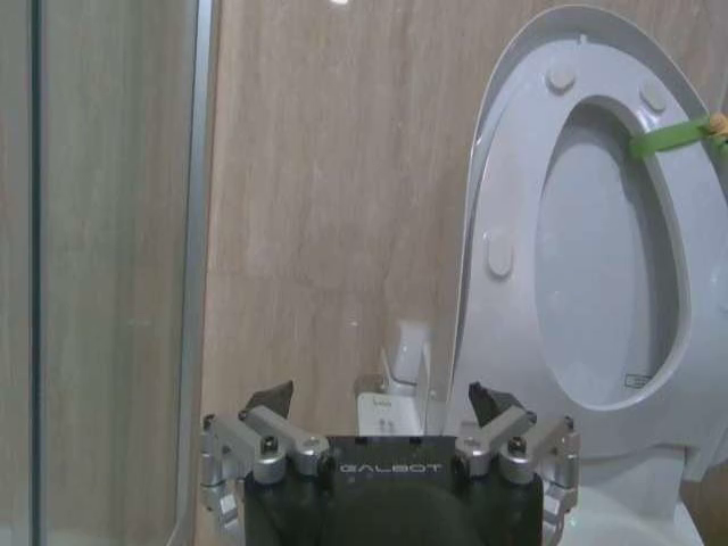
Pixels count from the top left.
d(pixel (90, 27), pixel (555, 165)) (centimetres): 56.6
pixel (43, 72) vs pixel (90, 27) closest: pixel (43, 72)
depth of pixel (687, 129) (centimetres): 51.0
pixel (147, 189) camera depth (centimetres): 53.5
